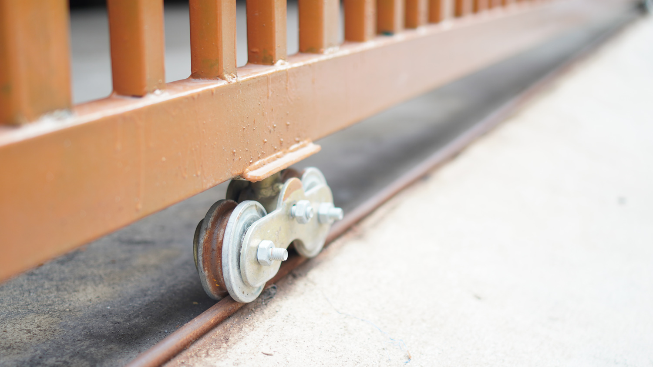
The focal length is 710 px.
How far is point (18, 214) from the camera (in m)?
0.359
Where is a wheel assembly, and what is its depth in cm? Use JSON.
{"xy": [261, 231], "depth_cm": 50.2}
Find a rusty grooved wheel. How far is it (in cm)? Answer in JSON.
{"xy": [212, 248], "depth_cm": 49.3}
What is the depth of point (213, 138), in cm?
45.9
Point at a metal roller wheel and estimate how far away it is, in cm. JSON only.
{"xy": [235, 248], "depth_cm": 48.9}
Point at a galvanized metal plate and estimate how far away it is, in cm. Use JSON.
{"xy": [284, 231], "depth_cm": 53.4}
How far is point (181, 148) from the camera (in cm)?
43.6
